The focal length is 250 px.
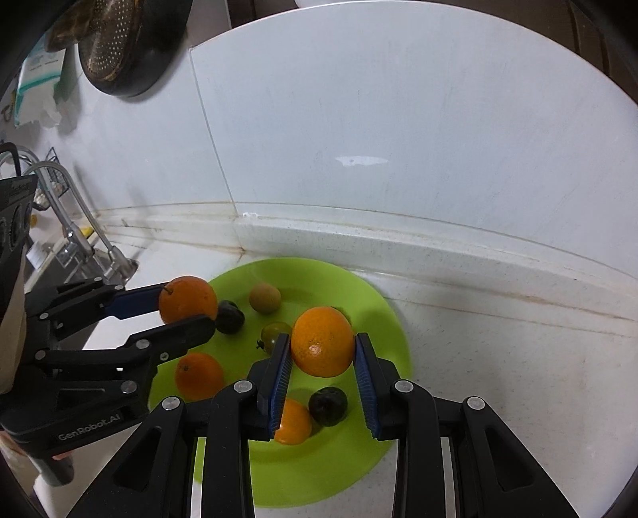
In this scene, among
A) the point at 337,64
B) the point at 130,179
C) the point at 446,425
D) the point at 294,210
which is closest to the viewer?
the point at 446,425

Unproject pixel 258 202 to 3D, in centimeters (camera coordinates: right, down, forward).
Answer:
(-6.8, -7.7, 24.9)

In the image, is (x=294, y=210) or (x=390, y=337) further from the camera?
(x=294, y=210)

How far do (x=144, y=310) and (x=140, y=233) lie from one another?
328 mm

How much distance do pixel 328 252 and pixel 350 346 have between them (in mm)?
150

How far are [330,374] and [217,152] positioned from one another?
22.9 centimetres

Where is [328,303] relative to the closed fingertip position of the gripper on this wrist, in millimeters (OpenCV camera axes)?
(4, -10, 86)

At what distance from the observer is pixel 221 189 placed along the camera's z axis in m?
0.249

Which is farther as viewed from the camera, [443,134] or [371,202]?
[371,202]

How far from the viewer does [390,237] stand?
214 millimetres

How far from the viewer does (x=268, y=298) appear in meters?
0.209

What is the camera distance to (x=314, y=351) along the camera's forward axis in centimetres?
10.2

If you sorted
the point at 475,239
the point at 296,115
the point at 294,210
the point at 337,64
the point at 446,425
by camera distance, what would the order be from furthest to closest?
the point at 294,210 → the point at 475,239 → the point at 296,115 → the point at 337,64 → the point at 446,425

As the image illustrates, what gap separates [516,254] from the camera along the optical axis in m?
0.177

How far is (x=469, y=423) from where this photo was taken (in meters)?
0.055

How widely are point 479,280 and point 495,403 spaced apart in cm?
11.8

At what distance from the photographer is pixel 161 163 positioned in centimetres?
24.4

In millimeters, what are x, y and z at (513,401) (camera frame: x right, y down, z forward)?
(155, 103, 133)

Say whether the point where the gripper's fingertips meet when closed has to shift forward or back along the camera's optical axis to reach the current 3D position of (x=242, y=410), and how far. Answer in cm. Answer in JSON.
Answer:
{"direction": "back", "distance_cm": 6.1}

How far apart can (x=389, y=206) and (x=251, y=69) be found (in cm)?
16.9

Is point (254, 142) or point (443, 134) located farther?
point (254, 142)

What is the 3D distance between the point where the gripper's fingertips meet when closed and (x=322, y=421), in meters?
0.056

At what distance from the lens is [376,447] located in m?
0.122

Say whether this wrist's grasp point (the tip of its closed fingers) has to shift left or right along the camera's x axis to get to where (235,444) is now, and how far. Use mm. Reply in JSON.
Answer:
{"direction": "left", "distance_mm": 24}

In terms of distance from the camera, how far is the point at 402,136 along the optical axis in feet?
0.504

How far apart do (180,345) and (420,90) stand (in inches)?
8.43

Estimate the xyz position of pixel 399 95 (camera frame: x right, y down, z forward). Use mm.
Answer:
(53, -124, 131)
